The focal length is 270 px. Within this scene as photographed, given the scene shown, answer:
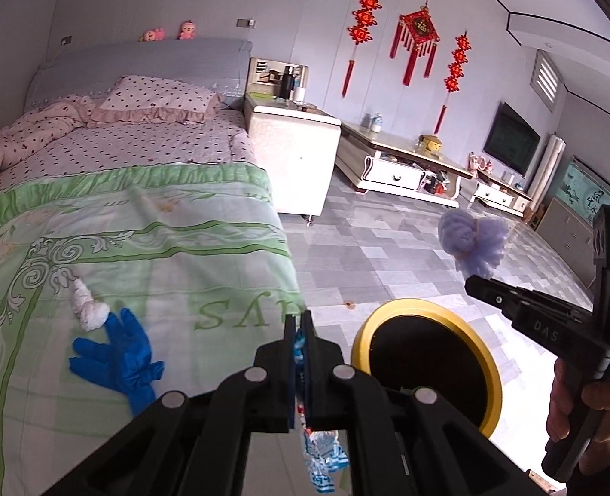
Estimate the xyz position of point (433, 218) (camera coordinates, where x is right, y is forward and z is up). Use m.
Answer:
(1.133, 2.125, 0.261)

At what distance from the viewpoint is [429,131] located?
257.5 centimetres

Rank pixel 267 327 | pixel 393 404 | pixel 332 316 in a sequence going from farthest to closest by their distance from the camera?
1. pixel 332 316
2. pixel 267 327
3. pixel 393 404

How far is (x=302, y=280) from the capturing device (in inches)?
44.41

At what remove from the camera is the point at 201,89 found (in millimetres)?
1397

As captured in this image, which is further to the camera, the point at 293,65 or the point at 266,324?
the point at 293,65

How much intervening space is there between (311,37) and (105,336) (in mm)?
2465

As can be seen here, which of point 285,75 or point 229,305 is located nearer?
point 229,305

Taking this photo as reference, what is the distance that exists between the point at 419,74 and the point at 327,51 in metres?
1.031

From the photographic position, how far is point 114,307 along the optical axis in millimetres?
300

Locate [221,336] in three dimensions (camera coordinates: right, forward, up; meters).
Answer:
(-0.105, 0.308, -0.111)

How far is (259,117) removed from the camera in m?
1.114

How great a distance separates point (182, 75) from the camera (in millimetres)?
1419

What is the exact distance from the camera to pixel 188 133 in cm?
108.0

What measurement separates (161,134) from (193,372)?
1.198 m

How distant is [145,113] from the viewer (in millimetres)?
1193

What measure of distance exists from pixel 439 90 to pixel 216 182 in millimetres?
2852

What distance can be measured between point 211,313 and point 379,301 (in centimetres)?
92.9

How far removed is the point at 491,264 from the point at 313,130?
1194 mm

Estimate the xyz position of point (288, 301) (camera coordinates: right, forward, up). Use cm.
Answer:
(-2.5, 39.0, -8.0)

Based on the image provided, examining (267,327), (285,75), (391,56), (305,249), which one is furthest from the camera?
(391,56)

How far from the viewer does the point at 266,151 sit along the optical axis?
1210 millimetres

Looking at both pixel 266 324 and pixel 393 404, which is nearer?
pixel 393 404
